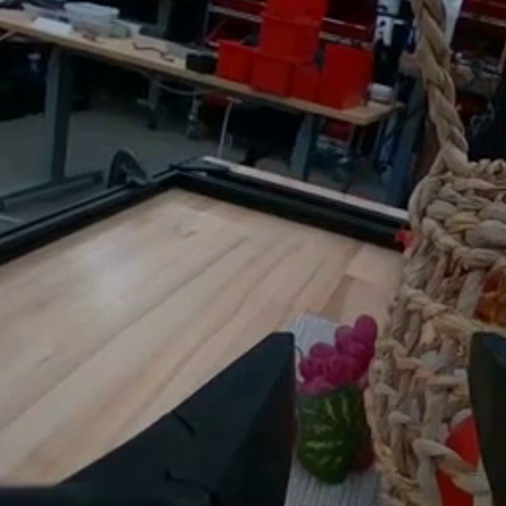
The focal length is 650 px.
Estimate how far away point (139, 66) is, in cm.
241.5
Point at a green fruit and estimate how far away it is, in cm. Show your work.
Position in the image: (334, 433)
Edge pixels: (332, 391), (332, 483)
Size in the image = 483 − 391 = 92 px
Physical size ≈ 5.1 cm
Depth = focal length × physical size ÷ size in the image = 650 × 5.1 ÷ 92 = 36.0 cm
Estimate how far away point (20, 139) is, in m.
3.76
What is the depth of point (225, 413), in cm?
7.3
